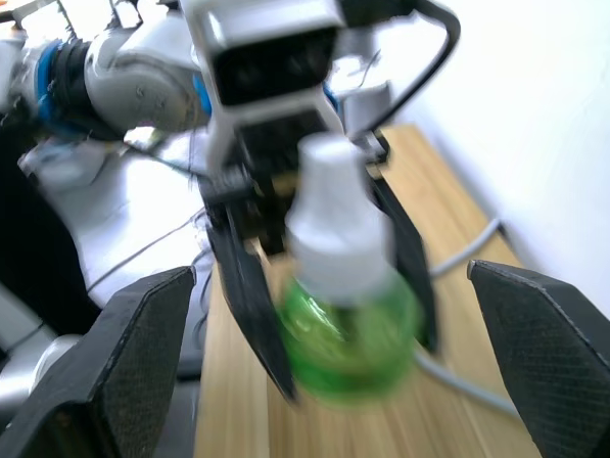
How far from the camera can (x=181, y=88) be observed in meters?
0.224

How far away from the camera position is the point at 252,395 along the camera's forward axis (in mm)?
306

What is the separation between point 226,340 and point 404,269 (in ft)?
0.815

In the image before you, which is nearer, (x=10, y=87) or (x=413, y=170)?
(x=10, y=87)

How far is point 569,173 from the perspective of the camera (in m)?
0.304

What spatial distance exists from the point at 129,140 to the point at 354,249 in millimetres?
239

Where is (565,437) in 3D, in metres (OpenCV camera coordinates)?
(0.044, 0.036, 0.068)

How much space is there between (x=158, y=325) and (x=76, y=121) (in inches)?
9.71

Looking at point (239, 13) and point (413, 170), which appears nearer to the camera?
point (239, 13)

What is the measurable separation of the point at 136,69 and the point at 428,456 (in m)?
0.298

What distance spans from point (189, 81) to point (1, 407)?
30.6 centimetres

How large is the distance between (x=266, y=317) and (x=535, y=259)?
33.8 cm

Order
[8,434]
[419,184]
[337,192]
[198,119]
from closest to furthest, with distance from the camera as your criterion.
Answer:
1. [8,434]
2. [337,192]
3. [198,119]
4. [419,184]

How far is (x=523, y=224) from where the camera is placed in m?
0.385

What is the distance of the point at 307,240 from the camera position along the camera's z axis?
10.2 centimetres

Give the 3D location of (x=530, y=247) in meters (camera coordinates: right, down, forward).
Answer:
(0.213, 0.018, 0.378)

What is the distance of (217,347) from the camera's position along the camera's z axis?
34.3 centimetres

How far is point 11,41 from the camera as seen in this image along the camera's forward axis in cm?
26.8

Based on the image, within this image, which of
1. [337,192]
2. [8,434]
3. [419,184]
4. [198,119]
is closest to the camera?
[8,434]

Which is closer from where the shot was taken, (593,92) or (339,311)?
(339,311)

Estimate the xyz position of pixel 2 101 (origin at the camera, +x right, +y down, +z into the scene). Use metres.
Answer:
(-0.203, -0.085, 0.263)

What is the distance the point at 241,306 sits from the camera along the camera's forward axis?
0.129m

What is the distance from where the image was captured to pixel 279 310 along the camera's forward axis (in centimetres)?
12.4
